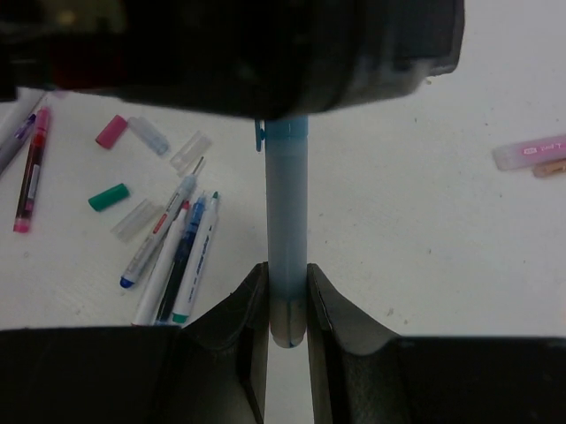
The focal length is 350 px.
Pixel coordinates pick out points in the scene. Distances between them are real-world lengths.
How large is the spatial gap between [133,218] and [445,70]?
0.894 ft

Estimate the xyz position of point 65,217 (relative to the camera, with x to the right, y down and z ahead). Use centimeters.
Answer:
(-18.8, 0.0, 28.9)

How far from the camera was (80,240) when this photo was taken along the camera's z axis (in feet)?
0.937

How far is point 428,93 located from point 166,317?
0.321 meters

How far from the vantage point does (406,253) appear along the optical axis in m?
0.305

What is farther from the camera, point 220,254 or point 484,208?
point 484,208

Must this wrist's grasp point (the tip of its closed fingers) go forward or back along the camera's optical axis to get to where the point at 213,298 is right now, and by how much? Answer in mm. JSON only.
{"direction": "forward", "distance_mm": 133}

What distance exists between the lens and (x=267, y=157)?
4.43 inches

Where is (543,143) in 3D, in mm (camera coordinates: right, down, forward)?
(243, -71, 329)

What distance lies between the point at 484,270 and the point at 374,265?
0.328ft

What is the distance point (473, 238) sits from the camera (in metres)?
0.313

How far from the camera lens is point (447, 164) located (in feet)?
1.080

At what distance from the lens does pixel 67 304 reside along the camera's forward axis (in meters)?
0.273

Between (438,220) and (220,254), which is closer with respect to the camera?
(220,254)

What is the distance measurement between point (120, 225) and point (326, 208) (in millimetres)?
175

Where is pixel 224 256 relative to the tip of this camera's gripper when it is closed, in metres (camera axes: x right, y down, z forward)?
(-0.054, 0.015, 0.142)

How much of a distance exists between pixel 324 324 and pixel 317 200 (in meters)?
0.230

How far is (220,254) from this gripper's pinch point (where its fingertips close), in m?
0.154

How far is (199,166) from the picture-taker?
30.9 centimetres

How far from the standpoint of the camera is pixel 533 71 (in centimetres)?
36.4

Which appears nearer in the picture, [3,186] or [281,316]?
[281,316]

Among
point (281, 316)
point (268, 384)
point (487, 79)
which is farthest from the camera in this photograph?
point (487, 79)

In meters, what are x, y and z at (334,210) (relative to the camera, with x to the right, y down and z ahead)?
(0.040, -0.006, 0.309)

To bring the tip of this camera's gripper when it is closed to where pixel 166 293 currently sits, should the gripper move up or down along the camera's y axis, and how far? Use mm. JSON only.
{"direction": "down", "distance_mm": 42}

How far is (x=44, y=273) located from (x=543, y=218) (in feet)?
1.446

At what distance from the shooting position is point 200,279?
28.5cm

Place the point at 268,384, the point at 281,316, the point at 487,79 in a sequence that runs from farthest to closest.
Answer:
the point at 487,79
the point at 268,384
the point at 281,316
